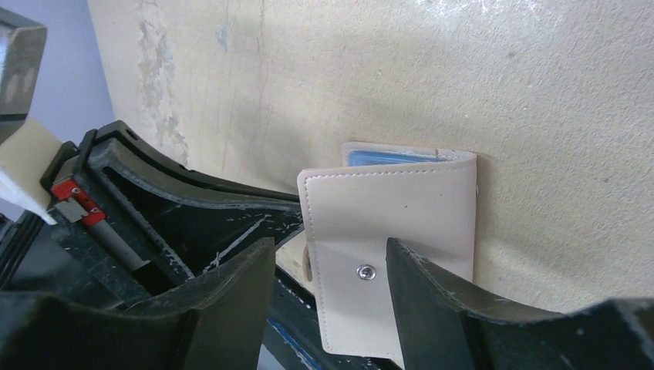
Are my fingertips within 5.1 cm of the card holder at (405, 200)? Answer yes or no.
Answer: Yes
